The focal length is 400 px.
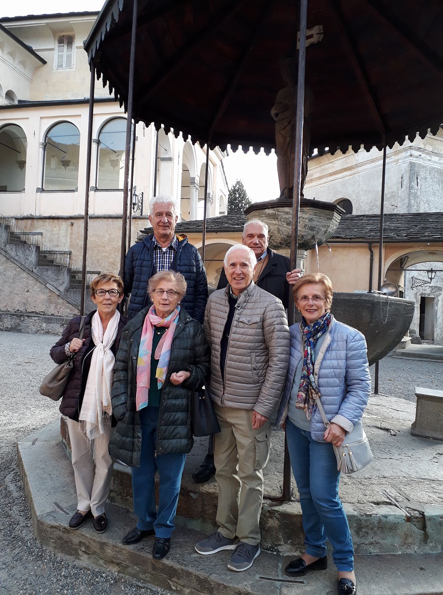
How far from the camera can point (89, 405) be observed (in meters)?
2.46

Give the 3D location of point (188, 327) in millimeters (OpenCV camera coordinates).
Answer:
(-196, 179, 2359)

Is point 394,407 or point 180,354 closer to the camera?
point 180,354

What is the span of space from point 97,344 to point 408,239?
12.7 metres

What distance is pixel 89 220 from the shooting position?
1802cm

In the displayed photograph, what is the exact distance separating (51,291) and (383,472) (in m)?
13.7

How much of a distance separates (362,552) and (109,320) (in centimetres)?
207

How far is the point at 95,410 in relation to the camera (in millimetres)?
2453

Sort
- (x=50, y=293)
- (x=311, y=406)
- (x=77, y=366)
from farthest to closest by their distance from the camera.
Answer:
(x=50, y=293), (x=77, y=366), (x=311, y=406)

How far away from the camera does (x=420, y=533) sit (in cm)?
233

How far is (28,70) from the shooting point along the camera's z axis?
2033 centimetres

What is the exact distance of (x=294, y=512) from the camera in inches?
91.7

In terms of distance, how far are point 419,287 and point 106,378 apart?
2242 centimetres

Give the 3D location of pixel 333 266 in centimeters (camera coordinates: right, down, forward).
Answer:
(418, -115, 1491)

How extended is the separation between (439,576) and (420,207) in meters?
20.9

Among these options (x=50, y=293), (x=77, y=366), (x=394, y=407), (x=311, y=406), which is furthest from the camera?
(x=50, y=293)

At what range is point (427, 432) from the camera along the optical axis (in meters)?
3.71

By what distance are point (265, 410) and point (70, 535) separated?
153 cm

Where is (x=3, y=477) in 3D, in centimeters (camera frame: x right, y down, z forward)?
(-199, 164, 364)

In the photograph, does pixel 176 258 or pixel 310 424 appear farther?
pixel 176 258

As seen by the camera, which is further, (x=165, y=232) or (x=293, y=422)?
(x=165, y=232)

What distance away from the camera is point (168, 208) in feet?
9.31

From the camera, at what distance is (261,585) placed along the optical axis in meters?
2.05
